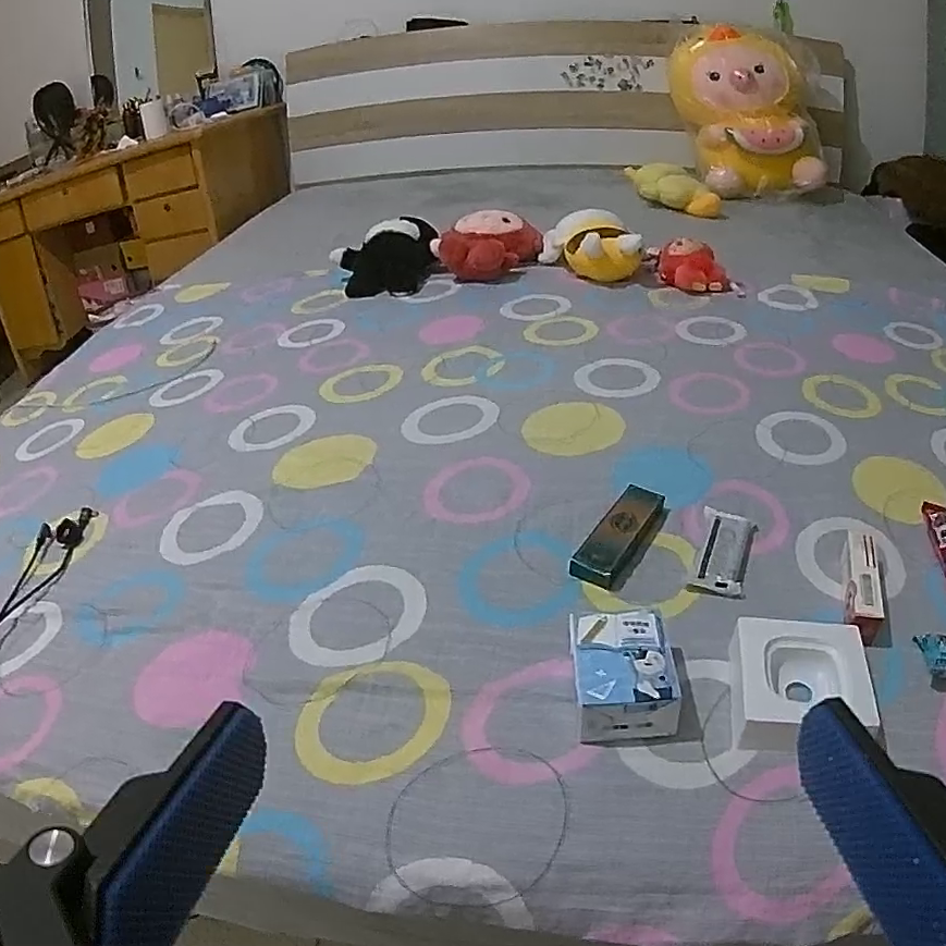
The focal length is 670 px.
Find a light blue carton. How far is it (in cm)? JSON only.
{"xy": [627, 674], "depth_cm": 40.6}
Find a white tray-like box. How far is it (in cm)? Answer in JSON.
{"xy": [805, 679], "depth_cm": 43.7}
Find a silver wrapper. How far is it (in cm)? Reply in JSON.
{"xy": [725, 549], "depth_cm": 54.2}
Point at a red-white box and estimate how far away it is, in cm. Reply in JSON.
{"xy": [864, 576], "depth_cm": 47.9}
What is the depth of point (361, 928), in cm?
36.8
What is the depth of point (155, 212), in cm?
164.2
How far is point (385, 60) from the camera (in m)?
1.71
